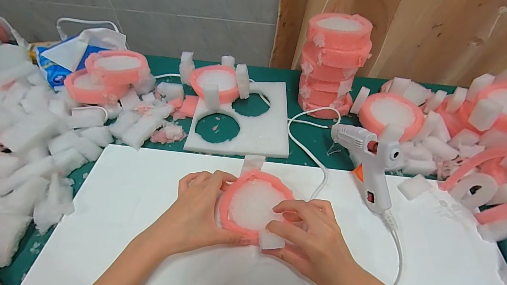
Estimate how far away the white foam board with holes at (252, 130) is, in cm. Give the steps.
Edges: (184, 143), (288, 143)
Actual size ≈ 20.0 cm
Apparent size = 288 − 184 = 104 px
Focal length ≈ 230 px
Distance = focal length × actual size / apparent size = 230 × 20.0 / 104 = 44.2 cm
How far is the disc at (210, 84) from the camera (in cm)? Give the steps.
Edges: (181, 80), (249, 80)
Actual size ≈ 13.6 cm
Apparent size = 249 − 181 = 68 px
Distance = focal length × actual size / apparent size = 230 × 13.6 / 68 = 46.0 cm
